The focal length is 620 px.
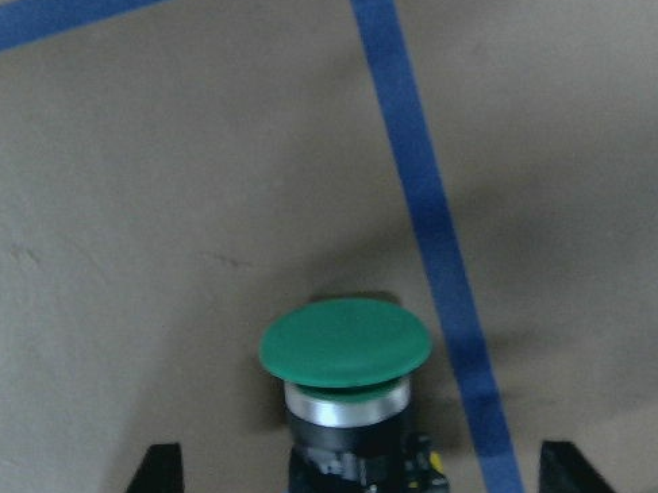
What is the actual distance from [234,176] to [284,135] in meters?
0.016

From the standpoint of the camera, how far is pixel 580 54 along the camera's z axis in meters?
0.154

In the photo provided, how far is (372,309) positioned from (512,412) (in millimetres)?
53

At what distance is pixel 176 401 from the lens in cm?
16.8

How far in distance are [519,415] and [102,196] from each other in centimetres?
12.4

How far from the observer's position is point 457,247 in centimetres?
16.2

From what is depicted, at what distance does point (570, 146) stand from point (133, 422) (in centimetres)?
13.5

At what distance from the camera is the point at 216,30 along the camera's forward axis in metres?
0.150

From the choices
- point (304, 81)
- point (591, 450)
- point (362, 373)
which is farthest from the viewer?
point (591, 450)

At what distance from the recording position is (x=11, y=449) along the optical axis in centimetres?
16.8

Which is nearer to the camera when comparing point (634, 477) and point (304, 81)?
point (304, 81)

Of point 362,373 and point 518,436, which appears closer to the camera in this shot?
point 362,373

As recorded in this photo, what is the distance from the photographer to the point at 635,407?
172mm

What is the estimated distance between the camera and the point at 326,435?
138mm

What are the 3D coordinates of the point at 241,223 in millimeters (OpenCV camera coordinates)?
(-22, -6, 159)

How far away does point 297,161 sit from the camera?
0.157 meters

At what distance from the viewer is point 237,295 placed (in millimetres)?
163

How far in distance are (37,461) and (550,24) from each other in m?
0.175

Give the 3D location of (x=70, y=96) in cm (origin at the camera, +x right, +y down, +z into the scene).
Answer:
(-6.3, -3.7, 15.1)

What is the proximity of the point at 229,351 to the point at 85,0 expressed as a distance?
0.094 m

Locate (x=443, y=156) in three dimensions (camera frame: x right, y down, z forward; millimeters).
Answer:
(29, -23, 158)

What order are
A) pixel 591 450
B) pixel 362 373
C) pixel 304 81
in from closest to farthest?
pixel 362 373 → pixel 304 81 → pixel 591 450

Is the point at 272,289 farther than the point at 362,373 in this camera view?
Yes
